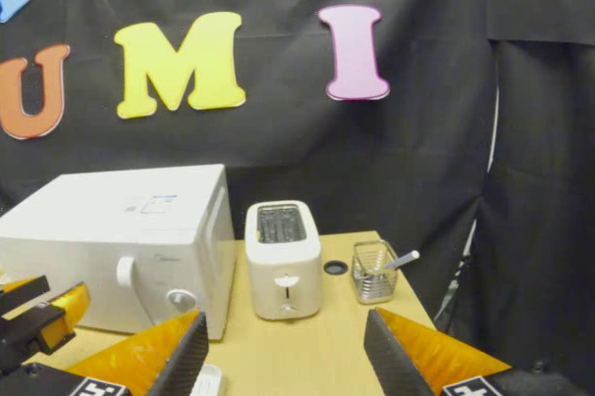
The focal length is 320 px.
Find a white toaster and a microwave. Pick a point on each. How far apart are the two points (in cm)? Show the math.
White toaster: pixel (283, 237), depth ≈ 55.3 cm
Microwave: pixel (126, 229), depth ≈ 40.4 cm
Gap across the image ≈ 22.5 cm
Depth gap = 55.3 - 40.4 = 14.9 cm
Distance = sqrt(gap across the image^2 + depth gap^2) = sqrt(22.5^2 + 14.9^2) = 27.0 cm
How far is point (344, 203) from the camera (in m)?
0.894
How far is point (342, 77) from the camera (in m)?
0.761
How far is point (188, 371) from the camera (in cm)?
10.5
